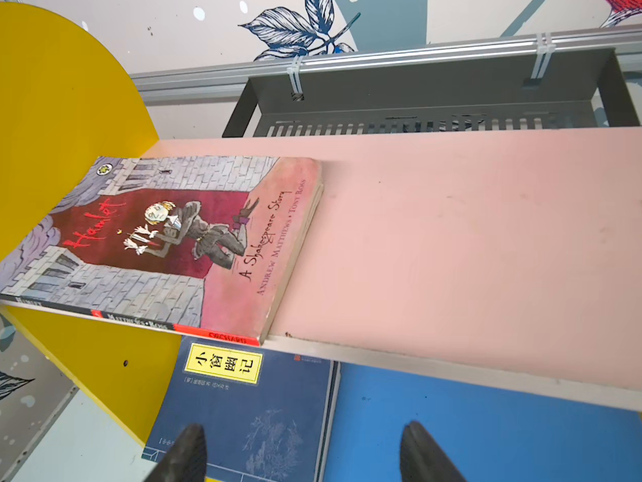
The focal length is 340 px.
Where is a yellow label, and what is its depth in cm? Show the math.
Pixel: (218, 362)
Opposite edges: (188, 356), (260, 369)
Apparent size = √((260 - 188)² + (369 - 356)²) = 73 px
Physical size ≈ 8.9 cm
Depth = focal length × physical size / apparent size = 340 × 8.9 / 73 = 41.5 cm
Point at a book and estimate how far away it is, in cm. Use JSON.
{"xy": [167, 245], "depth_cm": 21.3}
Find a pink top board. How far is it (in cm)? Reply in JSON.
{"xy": [592, 256], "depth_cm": 16.9}
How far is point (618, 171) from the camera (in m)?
0.212
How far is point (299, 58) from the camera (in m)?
0.446
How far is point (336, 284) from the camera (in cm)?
18.1
